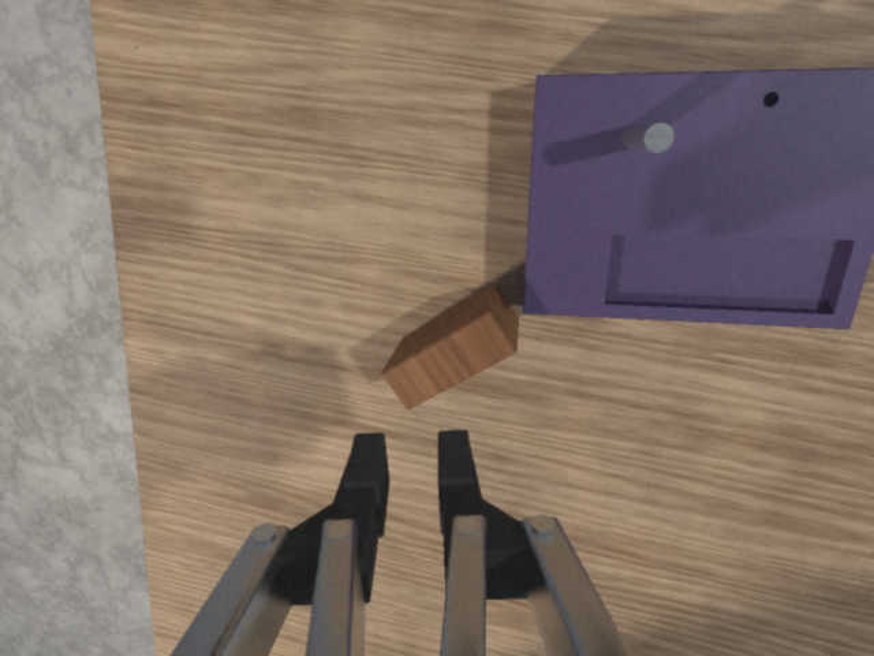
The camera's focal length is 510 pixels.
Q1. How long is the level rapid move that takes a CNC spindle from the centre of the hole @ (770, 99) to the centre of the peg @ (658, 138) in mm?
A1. 41 mm

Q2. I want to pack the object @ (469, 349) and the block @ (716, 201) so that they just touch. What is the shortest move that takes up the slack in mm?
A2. 7 mm

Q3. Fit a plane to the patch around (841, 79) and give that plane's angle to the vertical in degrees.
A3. 90 deg

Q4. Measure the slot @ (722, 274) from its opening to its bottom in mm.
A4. 5 mm

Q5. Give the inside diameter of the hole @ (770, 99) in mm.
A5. 4 mm

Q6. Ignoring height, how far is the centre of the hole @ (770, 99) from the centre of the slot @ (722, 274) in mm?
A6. 57 mm

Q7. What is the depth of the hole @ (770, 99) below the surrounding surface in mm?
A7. 4 mm

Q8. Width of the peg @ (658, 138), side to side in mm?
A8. 8 mm

